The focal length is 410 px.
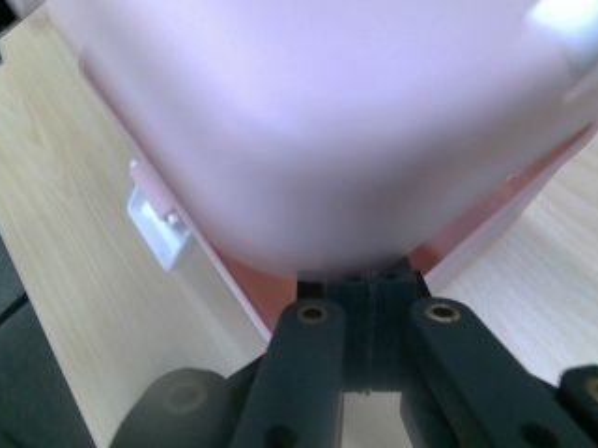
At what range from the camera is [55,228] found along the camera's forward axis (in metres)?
0.36

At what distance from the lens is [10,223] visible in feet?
1.22

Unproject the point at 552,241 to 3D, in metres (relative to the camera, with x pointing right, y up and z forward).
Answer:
(0.160, -0.011, 0.247)

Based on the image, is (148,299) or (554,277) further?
(148,299)

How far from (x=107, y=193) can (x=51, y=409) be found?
8.57 inches

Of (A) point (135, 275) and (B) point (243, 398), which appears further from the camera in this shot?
(A) point (135, 275)

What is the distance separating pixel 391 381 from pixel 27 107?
466 millimetres

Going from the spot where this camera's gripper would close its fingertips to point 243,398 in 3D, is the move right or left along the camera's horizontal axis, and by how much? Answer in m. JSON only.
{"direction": "left", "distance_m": 0.023}

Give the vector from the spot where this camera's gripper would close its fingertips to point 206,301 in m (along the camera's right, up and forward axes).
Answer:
(-0.081, -0.050, 0.186)

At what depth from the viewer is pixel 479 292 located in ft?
0.82

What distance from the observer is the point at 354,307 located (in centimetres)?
8.2

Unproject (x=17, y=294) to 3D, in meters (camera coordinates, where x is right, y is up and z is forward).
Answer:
(-0.783, -0.196, 1.166)

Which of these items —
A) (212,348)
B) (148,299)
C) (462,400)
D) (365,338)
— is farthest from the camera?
(148,299)

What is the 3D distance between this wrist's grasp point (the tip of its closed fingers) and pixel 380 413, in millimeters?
176

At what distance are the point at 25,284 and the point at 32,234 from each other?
0.145 feet

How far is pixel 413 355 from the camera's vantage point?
6.9 cm

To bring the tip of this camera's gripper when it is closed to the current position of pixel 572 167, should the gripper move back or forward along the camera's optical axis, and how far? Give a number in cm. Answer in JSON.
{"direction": "forward", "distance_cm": 14.4}

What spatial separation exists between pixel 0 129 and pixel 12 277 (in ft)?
3.15

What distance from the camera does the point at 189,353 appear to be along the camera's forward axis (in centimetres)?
28.9

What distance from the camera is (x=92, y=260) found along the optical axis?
0.34 metres

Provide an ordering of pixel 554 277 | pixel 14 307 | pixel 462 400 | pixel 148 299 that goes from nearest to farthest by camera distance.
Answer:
pixel 462 400 < pixel 554 277 < pixel 148 299 < pixel 14 307

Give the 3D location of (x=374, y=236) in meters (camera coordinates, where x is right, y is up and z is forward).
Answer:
(0.018, -0.003, 0.094)

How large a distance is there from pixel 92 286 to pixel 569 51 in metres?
0.34

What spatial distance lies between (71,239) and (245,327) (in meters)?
0.17

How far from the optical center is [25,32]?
45.5cm

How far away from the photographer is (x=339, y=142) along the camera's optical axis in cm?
8.2

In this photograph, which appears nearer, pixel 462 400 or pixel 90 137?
pixel 462 400
